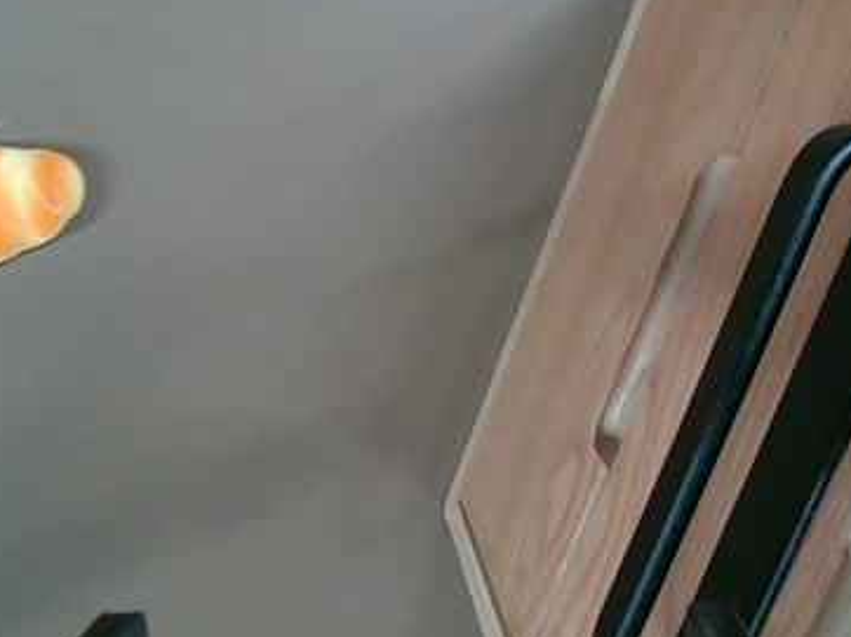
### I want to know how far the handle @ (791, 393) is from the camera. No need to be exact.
238 mm

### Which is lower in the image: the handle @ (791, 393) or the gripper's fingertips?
the gripper's fingertips

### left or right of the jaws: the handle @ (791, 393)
right

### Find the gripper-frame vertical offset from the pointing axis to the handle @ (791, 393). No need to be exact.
up 12 mm

